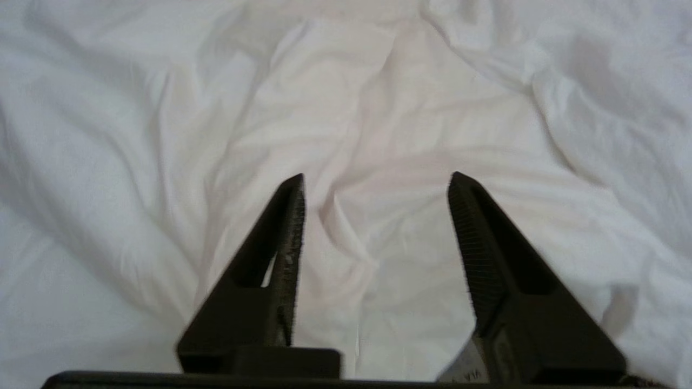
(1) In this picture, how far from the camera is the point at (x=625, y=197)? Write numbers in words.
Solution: Forty-six centimetres
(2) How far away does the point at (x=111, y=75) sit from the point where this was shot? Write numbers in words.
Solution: Forty-six centimetres
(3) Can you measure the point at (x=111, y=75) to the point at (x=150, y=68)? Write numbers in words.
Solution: Five centimetres
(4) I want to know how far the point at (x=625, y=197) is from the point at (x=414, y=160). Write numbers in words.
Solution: Twenty-eight centimetres
